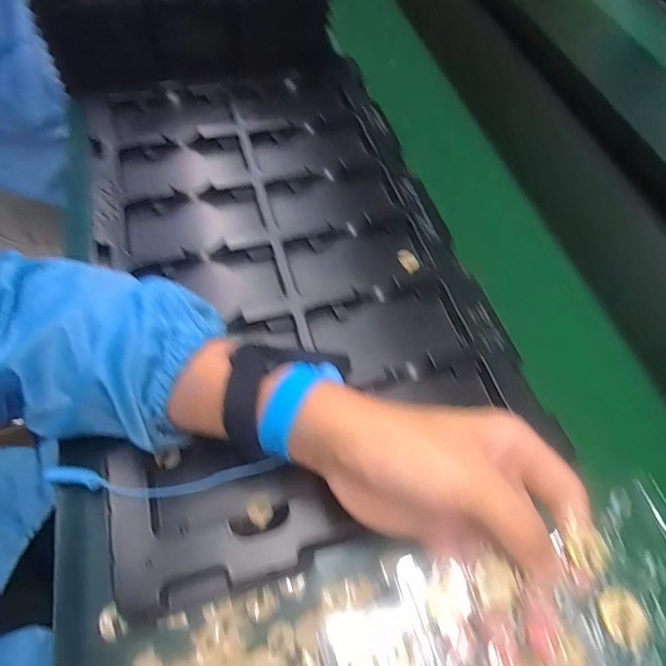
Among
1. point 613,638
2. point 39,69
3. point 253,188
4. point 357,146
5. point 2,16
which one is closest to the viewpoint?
point 613,638

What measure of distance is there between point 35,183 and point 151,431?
989 millimetres

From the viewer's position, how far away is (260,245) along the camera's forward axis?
0.443m

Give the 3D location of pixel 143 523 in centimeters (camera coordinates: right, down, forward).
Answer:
(-12.7, 12.7, 31.2)

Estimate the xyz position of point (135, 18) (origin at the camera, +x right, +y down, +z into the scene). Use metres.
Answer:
(-0.234, -0.374, 0.555)

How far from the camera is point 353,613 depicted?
0.299 metres

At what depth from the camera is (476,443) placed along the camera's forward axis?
0.236 m

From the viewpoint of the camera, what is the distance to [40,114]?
91.1 cm

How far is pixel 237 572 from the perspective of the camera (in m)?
0.299

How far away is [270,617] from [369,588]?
66mm

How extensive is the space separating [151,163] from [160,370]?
32.0 centimetres

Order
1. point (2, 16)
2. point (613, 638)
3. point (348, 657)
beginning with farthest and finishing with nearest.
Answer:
point (2, 16), point (348, 657), point (613, 638)

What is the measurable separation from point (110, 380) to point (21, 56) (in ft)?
2.796

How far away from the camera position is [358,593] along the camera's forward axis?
0.306 metres

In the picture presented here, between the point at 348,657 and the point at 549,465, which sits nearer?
the point at 549,465

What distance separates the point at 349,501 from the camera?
0.265 metres

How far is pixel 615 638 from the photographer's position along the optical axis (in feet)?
0.716

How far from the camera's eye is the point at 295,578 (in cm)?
31.6

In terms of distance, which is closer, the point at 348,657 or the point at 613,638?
the point at 613,638

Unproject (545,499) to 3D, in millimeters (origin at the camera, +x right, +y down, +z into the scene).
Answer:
(114, 89, 250)

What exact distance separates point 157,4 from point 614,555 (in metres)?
0.668

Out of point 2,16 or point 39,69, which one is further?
point 39,69

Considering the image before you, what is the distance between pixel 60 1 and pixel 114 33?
68 mm
